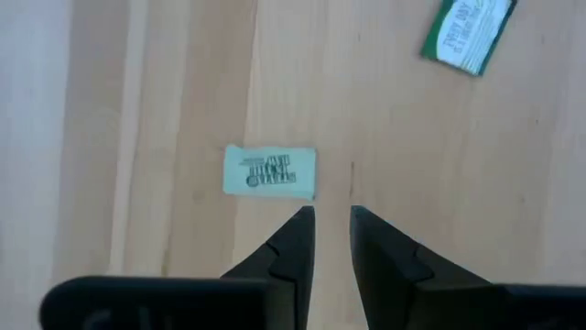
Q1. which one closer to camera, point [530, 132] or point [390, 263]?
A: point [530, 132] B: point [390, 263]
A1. B

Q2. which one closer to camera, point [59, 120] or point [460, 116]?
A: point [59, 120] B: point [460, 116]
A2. B

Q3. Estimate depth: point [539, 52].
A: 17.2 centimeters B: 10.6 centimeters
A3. A

